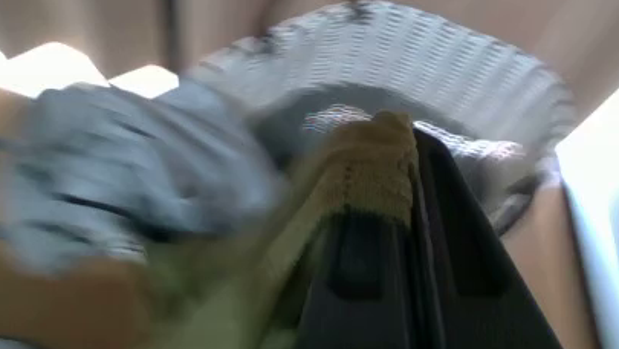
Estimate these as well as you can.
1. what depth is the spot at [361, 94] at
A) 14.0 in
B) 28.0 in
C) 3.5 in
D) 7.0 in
B) 28.0 in
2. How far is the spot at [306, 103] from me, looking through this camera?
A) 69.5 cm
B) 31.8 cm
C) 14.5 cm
A) 69.5 cm
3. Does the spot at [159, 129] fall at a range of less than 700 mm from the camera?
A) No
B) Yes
B) Yes
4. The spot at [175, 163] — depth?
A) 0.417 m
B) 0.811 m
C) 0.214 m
A) 0.417 m
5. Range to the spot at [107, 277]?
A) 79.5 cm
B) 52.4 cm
A) 79.5 cm
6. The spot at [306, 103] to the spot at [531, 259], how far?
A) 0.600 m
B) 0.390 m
A) 0.600 m
